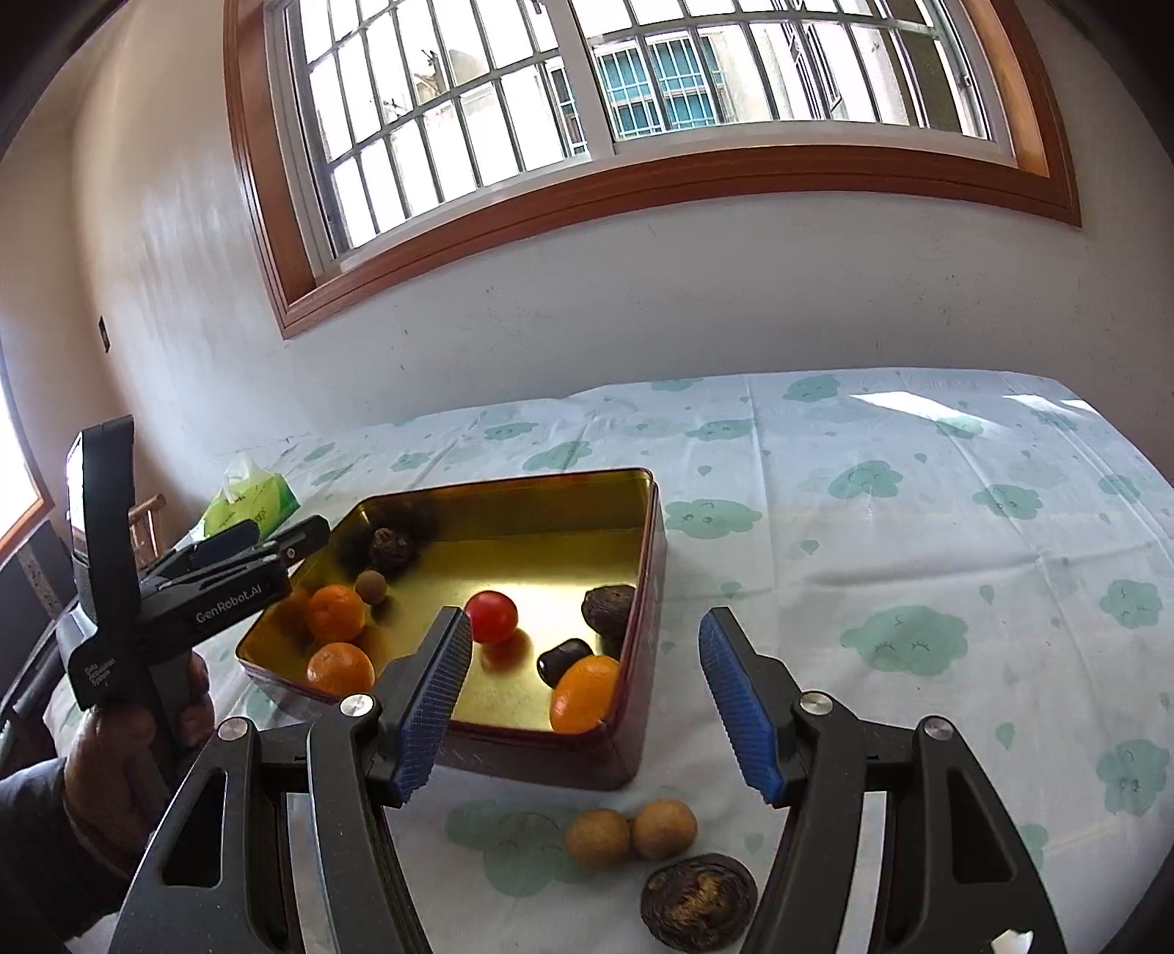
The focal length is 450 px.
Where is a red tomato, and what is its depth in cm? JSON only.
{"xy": [491, 610], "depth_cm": 23.3}
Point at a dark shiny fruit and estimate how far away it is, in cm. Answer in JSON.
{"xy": [556, 660], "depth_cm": 19.8}
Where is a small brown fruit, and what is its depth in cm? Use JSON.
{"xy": [596, 836], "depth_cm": 12.4}
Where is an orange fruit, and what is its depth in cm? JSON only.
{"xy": [580, 700], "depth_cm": 16.5}
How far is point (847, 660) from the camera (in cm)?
17.5
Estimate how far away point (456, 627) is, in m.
0.10
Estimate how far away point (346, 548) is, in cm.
31.1
